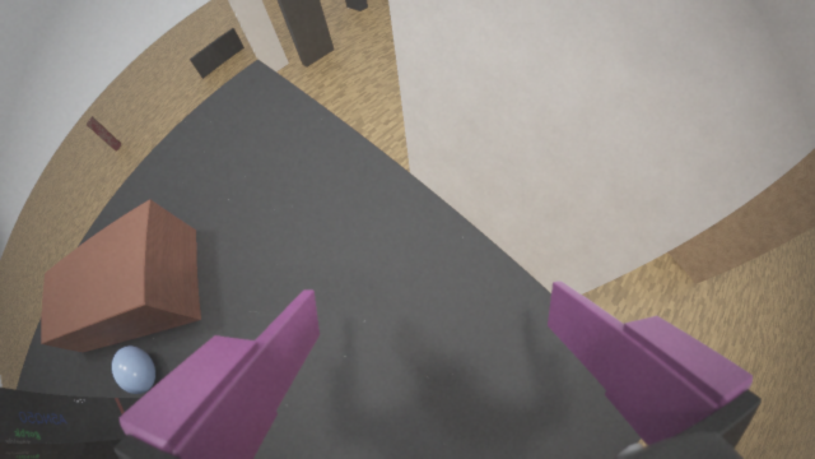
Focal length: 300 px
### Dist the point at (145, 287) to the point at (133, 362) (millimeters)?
76

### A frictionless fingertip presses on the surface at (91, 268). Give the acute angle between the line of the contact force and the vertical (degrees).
0

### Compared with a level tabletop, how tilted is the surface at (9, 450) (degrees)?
90

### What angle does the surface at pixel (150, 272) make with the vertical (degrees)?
1

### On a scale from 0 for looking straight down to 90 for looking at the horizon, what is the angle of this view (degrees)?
23

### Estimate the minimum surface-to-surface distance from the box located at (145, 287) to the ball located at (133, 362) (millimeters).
12

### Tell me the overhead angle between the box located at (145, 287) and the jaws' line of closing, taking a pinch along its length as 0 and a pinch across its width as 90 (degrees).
17

